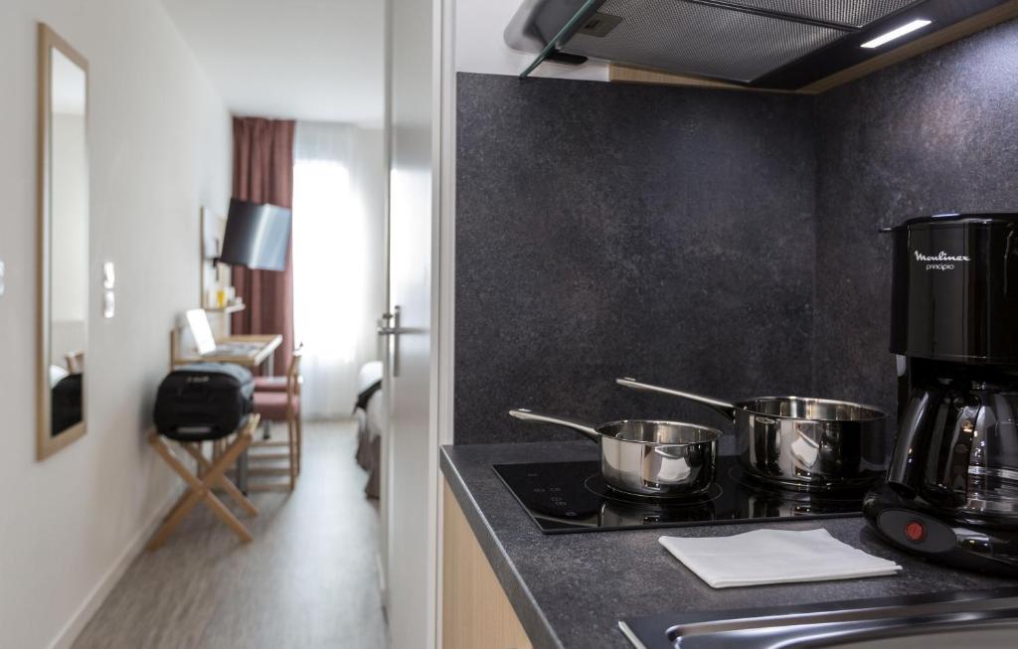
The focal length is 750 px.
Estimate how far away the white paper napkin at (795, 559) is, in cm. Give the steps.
Opposite edges: (658, 539), (901, 570)
Real size ≈ 25.9 cm
Size in the image = √((901 - 658)² + (570 - 539)²) = 245 px
Depth = focal length · real size / size in the image = 750 · 25.9 / 245 = 79.3 cm
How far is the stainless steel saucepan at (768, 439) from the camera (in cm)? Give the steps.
Opposite edges: (617, 384), (884, 413)
Real size ≈ 38.3 cm
Size in the image = √((884 - 617)² + (413 - 384)²) = 269 px
Depth = focal length · real size / size in the image = 750 · 38.3 / 269 = 106.8 cm
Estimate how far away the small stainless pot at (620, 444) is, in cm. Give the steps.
Opposite edges: (510, 416), (720, 434)
Real size ≈ 28.8 cm
Size in the image = √((720 - 510)² + (434 - 416)²) = 211 px
Depth = focal length · real size / size in the image = 750 · 28.8 / 211 = 102.4 cm
